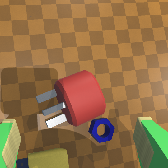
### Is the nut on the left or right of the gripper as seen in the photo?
right

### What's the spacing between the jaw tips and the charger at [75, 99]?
2.0 cm

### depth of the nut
16.2 cm

